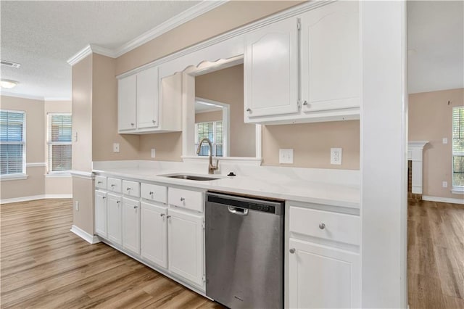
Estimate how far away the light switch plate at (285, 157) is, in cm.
211.3
